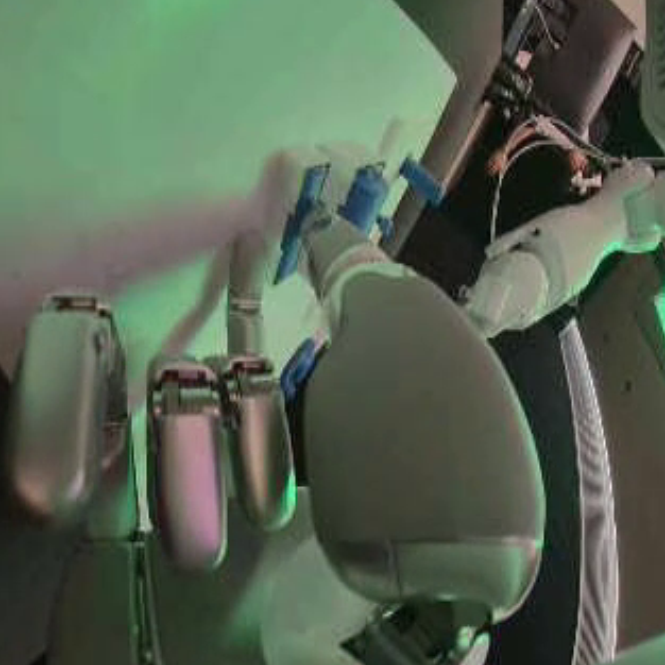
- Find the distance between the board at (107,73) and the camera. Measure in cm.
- In camera coordinates, the board at (107,73) has a depth of 3.7 centimeters.
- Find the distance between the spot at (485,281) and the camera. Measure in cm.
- In camera coordinates, the spot at (485,281) has a depth of 36.2 centimeters.
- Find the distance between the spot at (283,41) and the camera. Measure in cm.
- In camera coordinates, the spot at (283,41) has a depth of 7.3 centimeters.
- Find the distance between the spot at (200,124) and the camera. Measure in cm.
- In camera coordinates, the spot at (200,124) has a depth of 6.7 centimeters.
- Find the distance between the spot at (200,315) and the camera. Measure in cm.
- In camera coordinates, the spot at (200,315) has a depth of 12.3 centimeters.
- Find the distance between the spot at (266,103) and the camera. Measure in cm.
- In camera coordinates, the spot at (266,103) has a depth of 8.4 centimeters.
